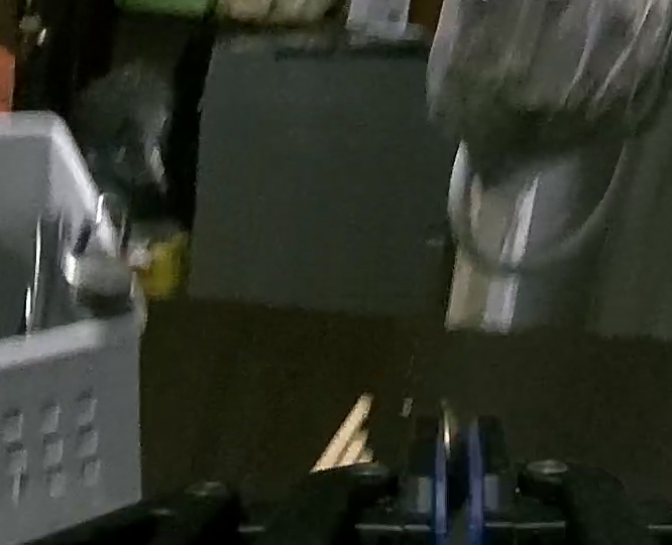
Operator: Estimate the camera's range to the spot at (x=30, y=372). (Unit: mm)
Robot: 160 mm
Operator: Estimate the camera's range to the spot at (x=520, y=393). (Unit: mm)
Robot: 450 mm
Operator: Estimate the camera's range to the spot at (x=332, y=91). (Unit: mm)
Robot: 1105 mm
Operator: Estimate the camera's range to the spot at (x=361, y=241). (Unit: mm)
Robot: 1195 mm
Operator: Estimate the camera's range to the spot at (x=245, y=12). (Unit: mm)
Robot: 1893 mm
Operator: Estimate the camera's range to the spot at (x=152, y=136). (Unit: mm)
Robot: 1704 mm
